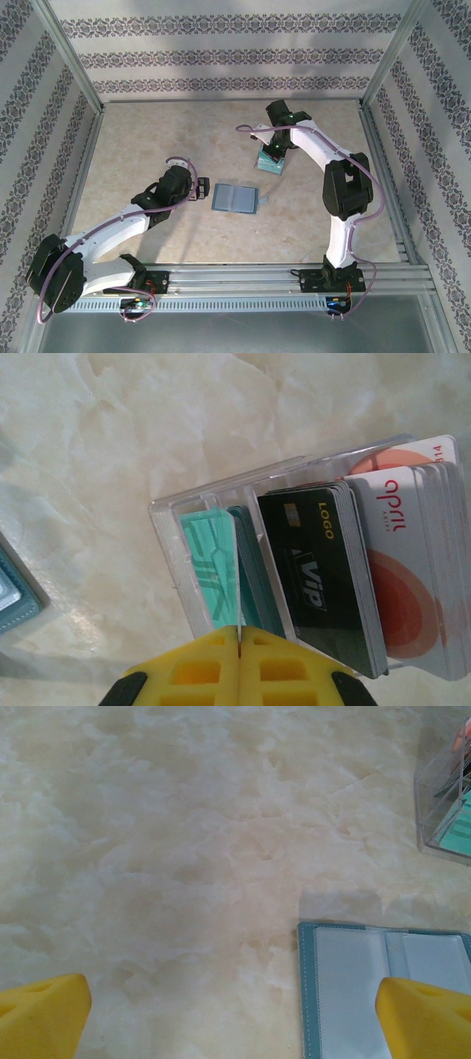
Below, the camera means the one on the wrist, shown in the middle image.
How far is the teal credit card @ (212, 566) from where the picture was taken?
Estimated at 13.7 cm.

Tell me whether the teal credit card @ (212, 566) is left or right of the end effector.
Left, that's it.

